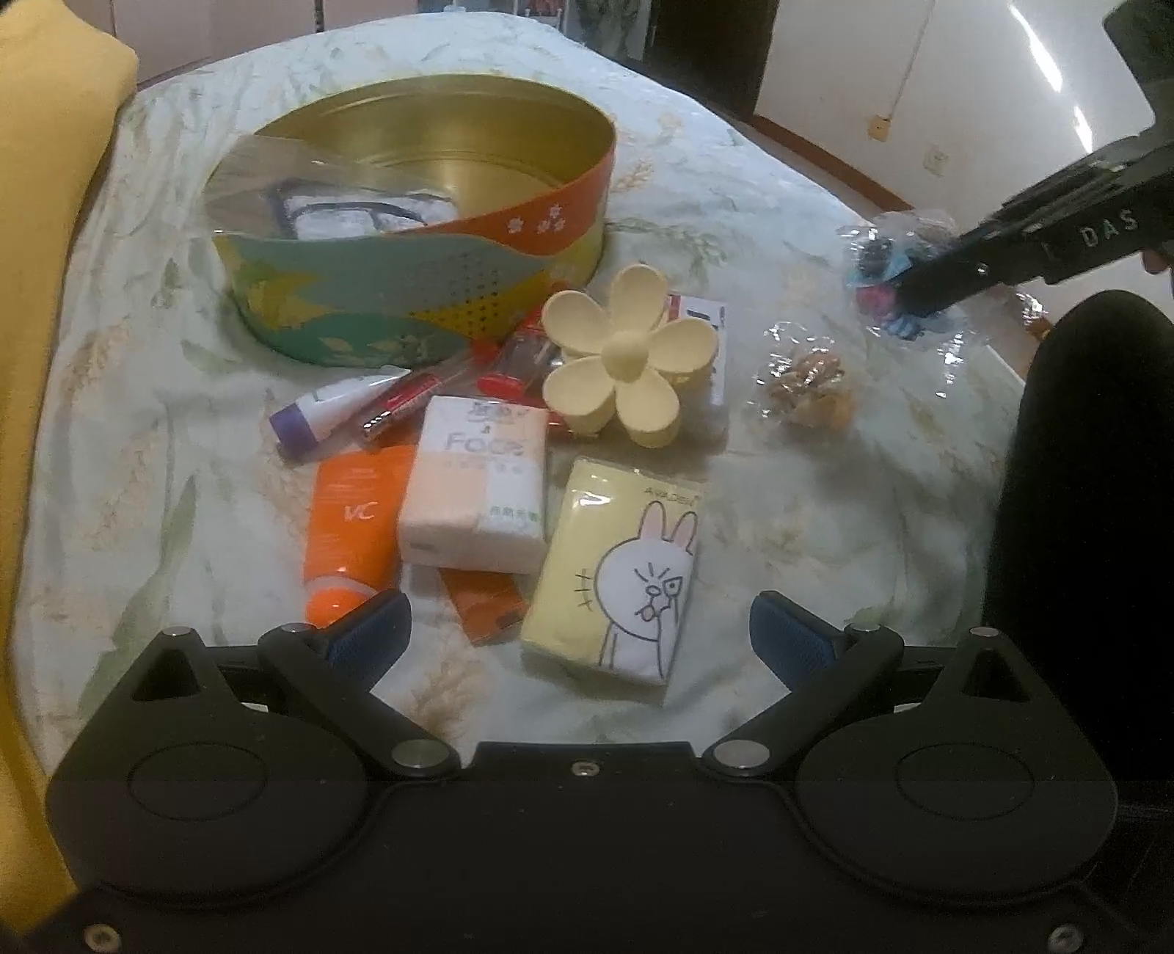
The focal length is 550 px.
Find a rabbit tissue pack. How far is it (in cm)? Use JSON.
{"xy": [613, 588], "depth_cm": 18.9}
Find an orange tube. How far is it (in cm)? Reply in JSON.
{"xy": [352, 548], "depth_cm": 19.7}
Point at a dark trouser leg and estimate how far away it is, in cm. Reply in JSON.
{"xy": [1049, 555], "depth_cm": 19.6}
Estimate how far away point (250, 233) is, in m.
0.234
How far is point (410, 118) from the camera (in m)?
0.380
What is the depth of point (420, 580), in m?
0.211
